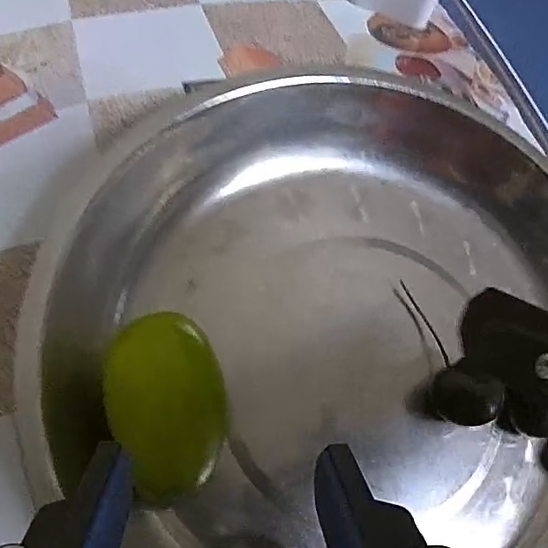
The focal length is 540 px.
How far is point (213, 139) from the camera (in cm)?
19.2
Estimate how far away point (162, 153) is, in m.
0.182
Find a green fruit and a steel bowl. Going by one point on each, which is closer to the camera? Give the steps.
Green fruit: pixel (161, 379), depth ~ 15.0 cm
Steel bowl: pixel (274, 207), depth ~ 20.7 cm
Compare the depths: 15.0 < 20.7
Closer to the camera: green fruit
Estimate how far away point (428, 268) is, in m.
0.207
